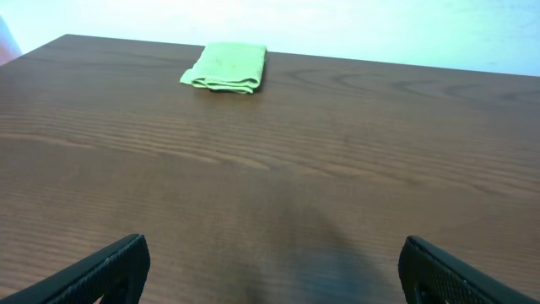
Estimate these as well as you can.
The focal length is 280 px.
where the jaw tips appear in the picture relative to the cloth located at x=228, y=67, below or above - Below
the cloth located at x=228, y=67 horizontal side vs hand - Left
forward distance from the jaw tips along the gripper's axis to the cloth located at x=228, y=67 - 402 millimeters
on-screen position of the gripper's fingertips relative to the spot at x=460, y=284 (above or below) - Above
